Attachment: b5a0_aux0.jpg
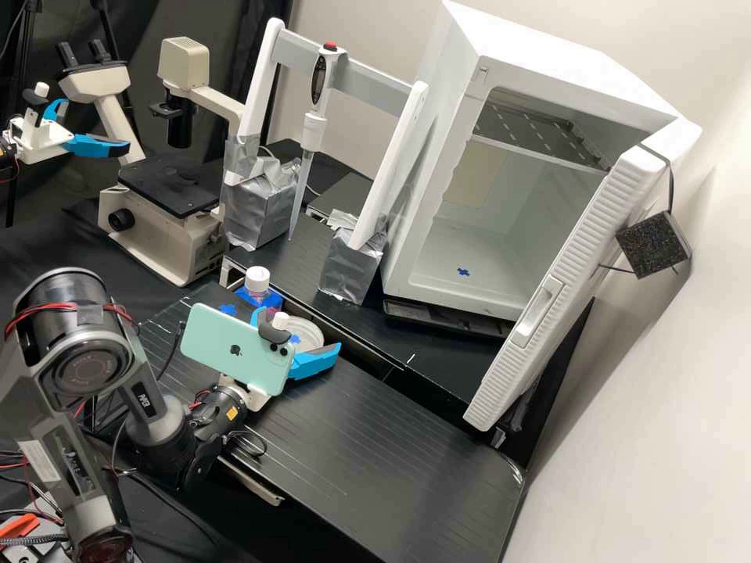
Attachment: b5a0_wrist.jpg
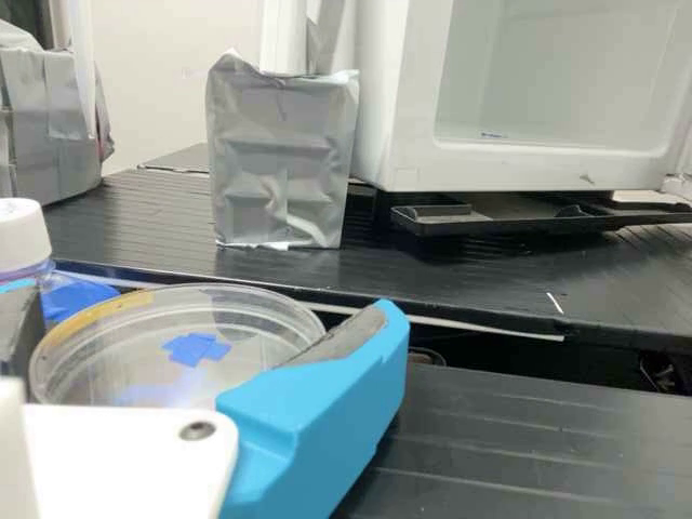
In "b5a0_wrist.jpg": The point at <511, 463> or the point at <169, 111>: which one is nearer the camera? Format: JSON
{"value": "point at <511, 463>"}
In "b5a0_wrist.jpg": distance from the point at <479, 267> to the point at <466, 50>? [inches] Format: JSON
{"value_in": 16.6}
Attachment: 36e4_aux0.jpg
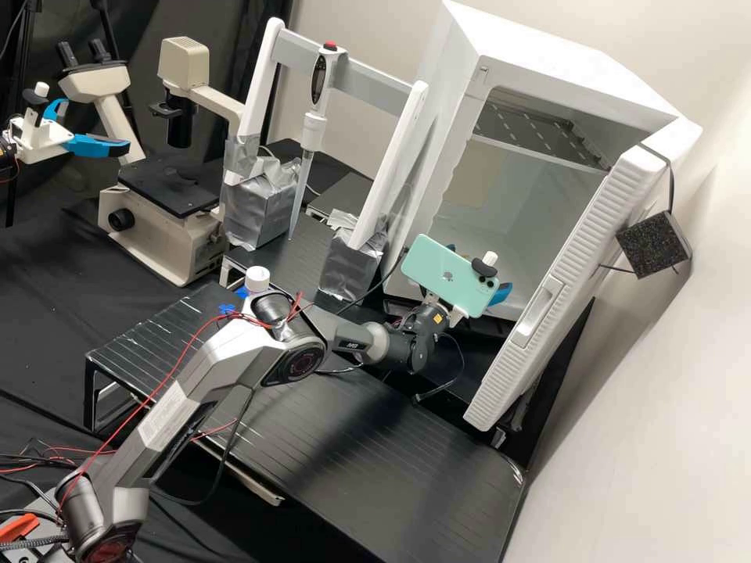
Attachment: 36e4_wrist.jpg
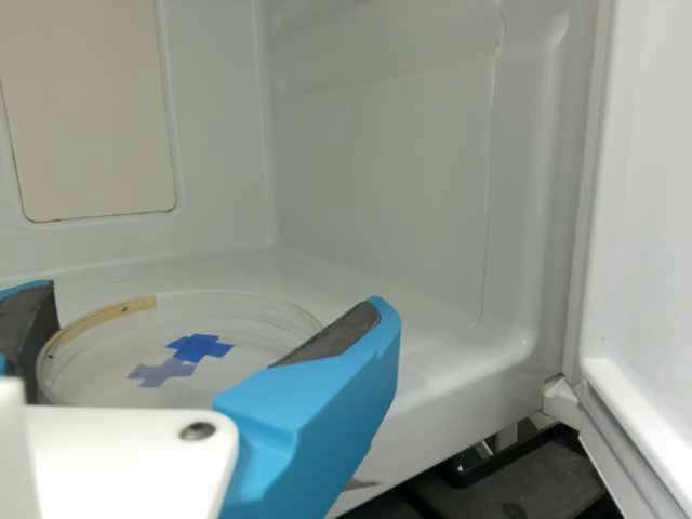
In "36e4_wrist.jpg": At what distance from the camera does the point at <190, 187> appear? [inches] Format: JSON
{"value_in": 15.3}
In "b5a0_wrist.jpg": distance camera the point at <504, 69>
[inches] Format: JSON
{"value_in": 24.6}
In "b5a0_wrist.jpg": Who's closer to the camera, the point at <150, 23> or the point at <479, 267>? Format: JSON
{"value": "point at <479, 267>"}
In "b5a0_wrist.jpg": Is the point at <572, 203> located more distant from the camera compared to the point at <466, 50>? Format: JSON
{"value": false}
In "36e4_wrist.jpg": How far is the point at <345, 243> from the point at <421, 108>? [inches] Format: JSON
{"value_in": 4.6}
